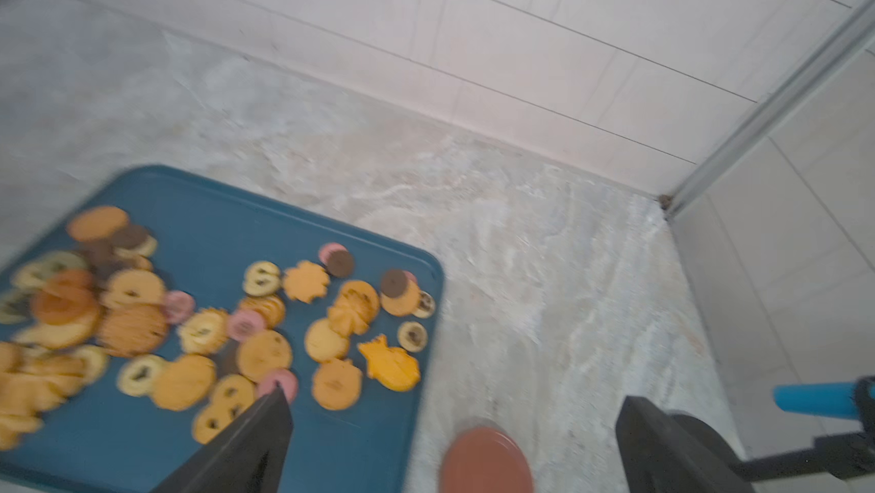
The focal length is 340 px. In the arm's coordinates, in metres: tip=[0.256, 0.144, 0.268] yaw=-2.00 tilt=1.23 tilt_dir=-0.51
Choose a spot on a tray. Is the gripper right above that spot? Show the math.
Tray: at (111, 444)
Where the gripper would land: below the picture
Offset right in the picture ~ -0.212 m
Offset up in the picture ~ 0.031 m
Picture right, in the arm's axes = (cos(yaw), sin(yaw)) = (cos(-2.00), sin(-2.00)) = (-0.416, -0.909)
Picture up, in the arm's axes = (-sin(yaw), cos(yaw)) = (0.909, -0.416)
Move = offset right * picture right + offset up * picture up = -0.212 * (-0.416, -0.909) + 0.031 * (0.909, -0.416) = (0.116, 0.180) m
Target = tip + move = (0.256, 0.144) + (0.116, 0.180) = (0.372, 0.324) m
Distance to move = sqrt(0.116**2 + 0.180**2) = 0.214 m
Lined up (within 0.02 m)? 0.214 >= 0.02, so no
